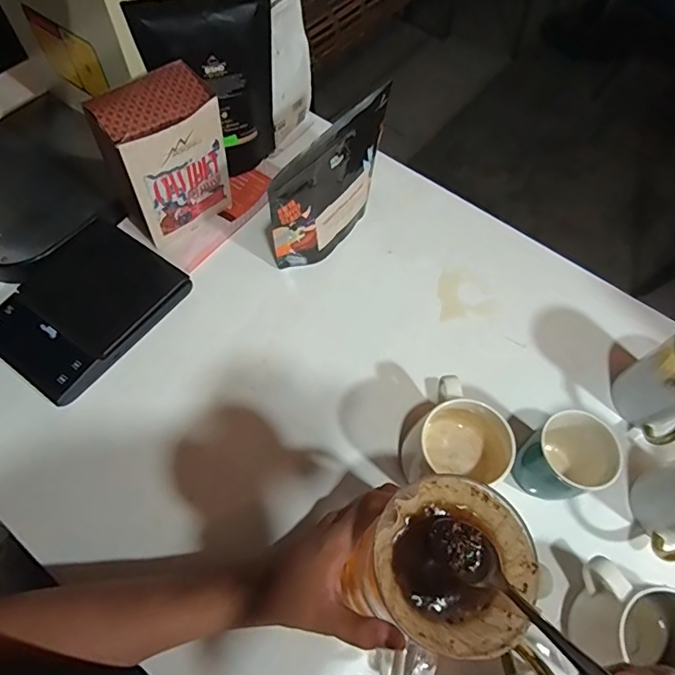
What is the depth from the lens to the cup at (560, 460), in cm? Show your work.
Edge pixels: (514, 461), (623, 461)
True size across the line of sight ≈ 9.9 cm
Size in the image = 623 − 514 = 109 px
Focal length ≈ 480 px
Depth = focal length × true size ÷ size in the image = 480 × 9.9 ÷ 109 = 43.6 cm
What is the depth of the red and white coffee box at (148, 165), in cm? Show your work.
Edge pixels: (130, 81), (197, 224)
True size across the line of sight ≈ 17.0 cm
Size in the image = √((197 − 130)² + (224 − 81)²) = 158 px
Depth = focal length × true size ÷ size in the image = 480 × 17.0 ÷ 158 = 51.6 cm
